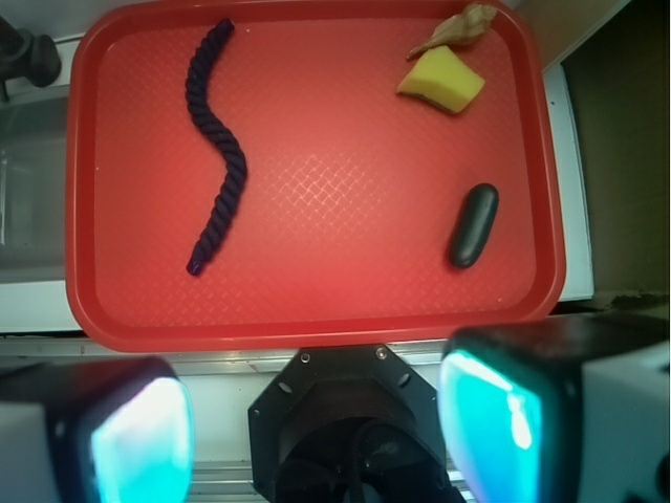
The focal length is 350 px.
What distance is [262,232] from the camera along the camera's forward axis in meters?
0.290

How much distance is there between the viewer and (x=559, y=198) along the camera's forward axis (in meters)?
0.283

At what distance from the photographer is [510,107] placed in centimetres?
30.5

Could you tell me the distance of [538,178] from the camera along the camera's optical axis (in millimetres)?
293

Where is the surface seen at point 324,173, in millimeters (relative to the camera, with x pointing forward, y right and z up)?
(295, 5, 71)

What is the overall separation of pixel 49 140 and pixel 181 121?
133 mm

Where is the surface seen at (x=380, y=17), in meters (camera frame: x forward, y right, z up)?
(0.302, 0.056, 0.217)

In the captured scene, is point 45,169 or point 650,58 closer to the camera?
point 650,58

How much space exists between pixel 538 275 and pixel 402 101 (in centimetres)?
19.4

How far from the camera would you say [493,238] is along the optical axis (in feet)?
0.973

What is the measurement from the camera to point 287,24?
0.987ft

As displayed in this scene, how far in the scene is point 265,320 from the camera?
28.5 cm

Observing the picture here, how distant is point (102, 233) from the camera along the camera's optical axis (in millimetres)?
286

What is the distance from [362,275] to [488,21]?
247mm

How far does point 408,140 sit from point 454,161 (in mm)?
45

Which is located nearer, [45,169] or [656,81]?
[656,81]

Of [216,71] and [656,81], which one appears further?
[216,71]

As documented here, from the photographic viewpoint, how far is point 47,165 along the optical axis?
0.988 ft

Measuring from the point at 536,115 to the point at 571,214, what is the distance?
0.096 meters

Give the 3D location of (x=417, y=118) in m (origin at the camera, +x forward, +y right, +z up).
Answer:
(0.301, 0.087, 0.121)

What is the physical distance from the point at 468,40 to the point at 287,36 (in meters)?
0.159
